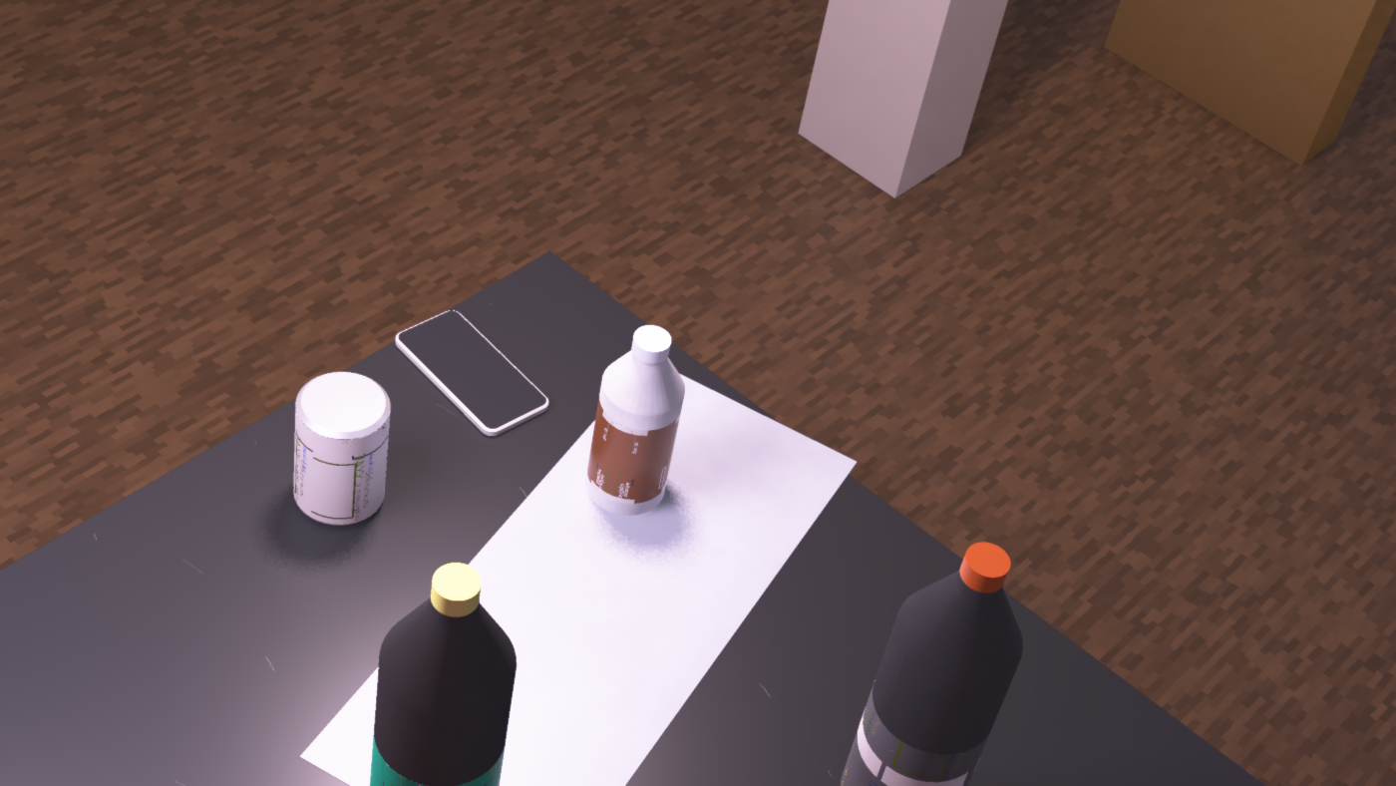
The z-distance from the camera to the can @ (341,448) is 1.65 metres.
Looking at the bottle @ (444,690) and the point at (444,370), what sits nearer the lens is the bottle @ (444,690).
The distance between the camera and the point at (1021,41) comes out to 3.47 metres.
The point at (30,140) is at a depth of 2.93 metres.
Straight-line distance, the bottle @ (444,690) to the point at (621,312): 0.69 metres.
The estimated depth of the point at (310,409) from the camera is 1.66 metres.
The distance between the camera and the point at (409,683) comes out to 1.32 metres.
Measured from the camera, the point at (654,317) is 2.87 metres away.
